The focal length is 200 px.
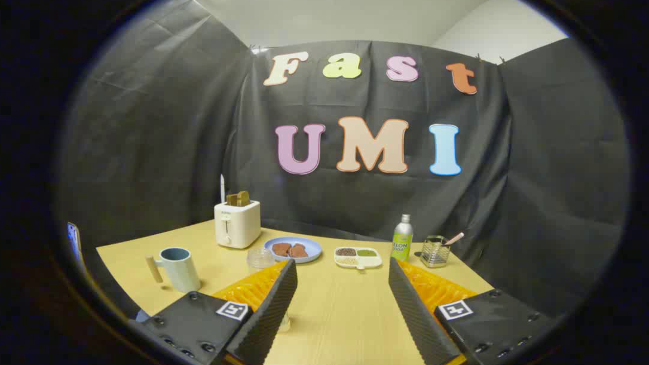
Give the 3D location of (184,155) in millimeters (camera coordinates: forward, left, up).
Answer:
(839, 750, 162)

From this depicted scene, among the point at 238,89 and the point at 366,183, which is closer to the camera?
the point at 366,183

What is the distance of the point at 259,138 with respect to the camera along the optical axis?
115.8 cm

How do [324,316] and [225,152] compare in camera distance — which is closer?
[324,316]

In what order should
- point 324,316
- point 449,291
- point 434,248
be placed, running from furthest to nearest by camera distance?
point 434,248, point 324,316, point 449,291

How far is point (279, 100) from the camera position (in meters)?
1.150

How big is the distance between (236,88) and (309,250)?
131.5 cm

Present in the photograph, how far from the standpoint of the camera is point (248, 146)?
3.844 feet

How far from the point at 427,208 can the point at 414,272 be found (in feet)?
2.745

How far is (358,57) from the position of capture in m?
1.003

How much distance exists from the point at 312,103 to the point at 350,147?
399mm

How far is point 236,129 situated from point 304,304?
1239 millimetres

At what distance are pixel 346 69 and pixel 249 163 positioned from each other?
904 millimetres

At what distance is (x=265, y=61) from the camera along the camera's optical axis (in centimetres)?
122.3

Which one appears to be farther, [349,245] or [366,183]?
[366,183]

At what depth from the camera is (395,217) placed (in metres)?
0.894

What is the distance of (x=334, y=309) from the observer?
0.327 meters

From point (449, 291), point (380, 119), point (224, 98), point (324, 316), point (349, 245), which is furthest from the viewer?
point (224, 98)

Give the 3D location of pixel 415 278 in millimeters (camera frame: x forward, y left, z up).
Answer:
(103, -56, -72)

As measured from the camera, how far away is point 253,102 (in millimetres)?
1186

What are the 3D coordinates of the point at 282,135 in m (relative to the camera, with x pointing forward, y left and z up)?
(1.118, 0.252, 0.318)

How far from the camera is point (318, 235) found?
3.347ft

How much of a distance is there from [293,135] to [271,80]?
0.572m
